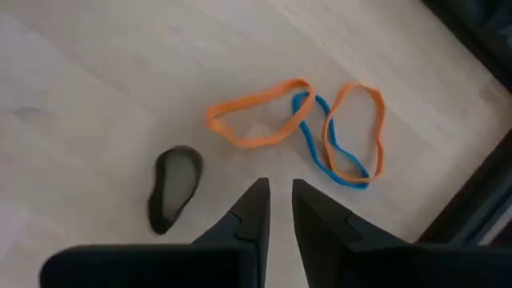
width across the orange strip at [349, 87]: 4 cm
